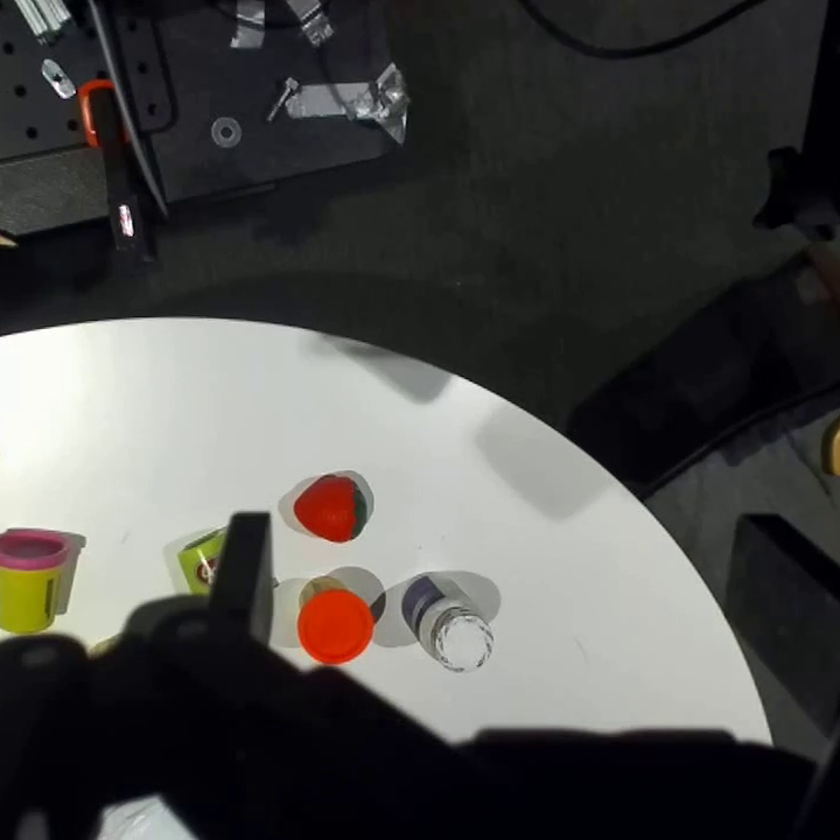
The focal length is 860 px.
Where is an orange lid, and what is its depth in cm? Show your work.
Position in the image: (336, 625)
Opposite edges: (308, 653), (361, 600)
Size in pixels = sqrt((361 - 308)^2 + (653 - 600)^2) = 75 px
Physical size ≈ 4.9 cm
Distance = focal length * physical size / size in pixels = 860 * 4.9 / 75 = 56.2 cm
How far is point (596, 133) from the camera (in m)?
1.411
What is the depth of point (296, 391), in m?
0.598
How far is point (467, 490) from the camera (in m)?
0.628
